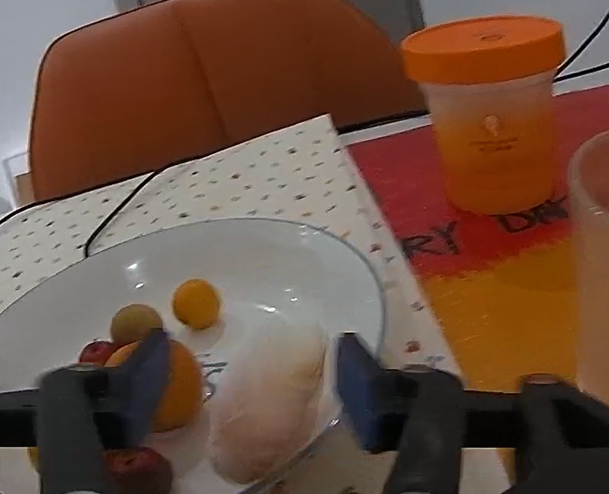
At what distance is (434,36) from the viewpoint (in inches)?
13.24

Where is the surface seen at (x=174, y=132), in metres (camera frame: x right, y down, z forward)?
(-0.157, -0.140, 0.669)

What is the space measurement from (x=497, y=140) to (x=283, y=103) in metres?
0.43

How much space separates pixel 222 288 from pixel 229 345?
39 millimetres

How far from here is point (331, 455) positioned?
210 mm

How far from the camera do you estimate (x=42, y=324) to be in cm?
28.9

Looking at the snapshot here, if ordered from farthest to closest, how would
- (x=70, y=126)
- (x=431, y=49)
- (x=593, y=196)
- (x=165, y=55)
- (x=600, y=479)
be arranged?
(x=165, y=55) > (x=70, y=126) > (x=431, y=49) > (x=593, y=196) > (x=600, y=479)

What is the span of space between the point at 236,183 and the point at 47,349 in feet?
0.76

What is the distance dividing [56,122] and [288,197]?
0.33 meters

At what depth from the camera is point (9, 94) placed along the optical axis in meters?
1.60

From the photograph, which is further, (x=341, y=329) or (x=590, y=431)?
(x=341, y=329)

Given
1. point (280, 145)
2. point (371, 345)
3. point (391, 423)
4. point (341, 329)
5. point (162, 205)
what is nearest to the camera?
point (391, 423)

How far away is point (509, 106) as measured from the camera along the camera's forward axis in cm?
30.6

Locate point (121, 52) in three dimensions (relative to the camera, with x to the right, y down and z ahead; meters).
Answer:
(-0.221, -0.238, 0.640)

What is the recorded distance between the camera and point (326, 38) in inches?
27.02

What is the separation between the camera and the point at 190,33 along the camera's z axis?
686 mm

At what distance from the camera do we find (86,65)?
61.6 centimetres

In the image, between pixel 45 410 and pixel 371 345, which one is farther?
pixel 371 345

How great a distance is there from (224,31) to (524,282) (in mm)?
546

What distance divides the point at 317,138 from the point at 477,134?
8.50 inches

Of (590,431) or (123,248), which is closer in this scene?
(590,431)

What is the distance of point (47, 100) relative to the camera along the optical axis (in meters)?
0.59

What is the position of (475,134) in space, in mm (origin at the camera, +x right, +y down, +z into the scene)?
(102, -65, 321)
